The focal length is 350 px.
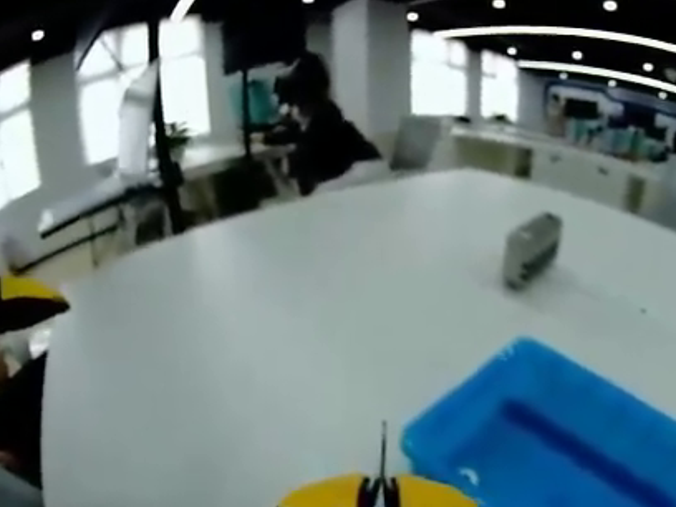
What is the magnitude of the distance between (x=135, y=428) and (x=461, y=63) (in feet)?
19.618

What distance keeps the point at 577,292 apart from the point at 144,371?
0.485m

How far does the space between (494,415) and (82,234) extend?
4.391 meters

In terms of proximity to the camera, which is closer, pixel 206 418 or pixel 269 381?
pixel 206 418

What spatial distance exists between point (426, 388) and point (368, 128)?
3772mm

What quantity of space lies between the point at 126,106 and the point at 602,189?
2.566m

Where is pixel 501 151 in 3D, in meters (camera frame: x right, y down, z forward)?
(1.581, -1.065, 3.137)

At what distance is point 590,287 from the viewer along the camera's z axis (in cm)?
36.1

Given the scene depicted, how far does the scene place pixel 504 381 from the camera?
0.203 metres

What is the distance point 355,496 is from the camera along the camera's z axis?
76mm

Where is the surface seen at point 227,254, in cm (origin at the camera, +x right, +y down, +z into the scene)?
(-17.2, -0.2, 53.0)

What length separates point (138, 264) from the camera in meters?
0.540

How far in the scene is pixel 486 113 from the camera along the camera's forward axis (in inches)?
199.57

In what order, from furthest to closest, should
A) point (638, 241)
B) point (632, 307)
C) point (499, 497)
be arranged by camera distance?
1. point (638, 241)
2. point (632, 307)
3. point (499, 497)

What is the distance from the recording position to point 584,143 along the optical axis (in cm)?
372.9

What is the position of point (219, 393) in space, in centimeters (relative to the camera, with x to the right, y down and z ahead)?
(-9.9, 11.0, 25.9)

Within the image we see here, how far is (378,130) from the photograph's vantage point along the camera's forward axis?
3.785m

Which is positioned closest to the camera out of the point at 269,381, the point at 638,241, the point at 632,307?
the point at 269,381

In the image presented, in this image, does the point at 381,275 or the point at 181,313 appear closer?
the point at 181,313

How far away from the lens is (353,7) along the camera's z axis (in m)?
3.182

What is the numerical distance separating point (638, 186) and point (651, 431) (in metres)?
2.781

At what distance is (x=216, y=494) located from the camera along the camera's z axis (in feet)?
0.566
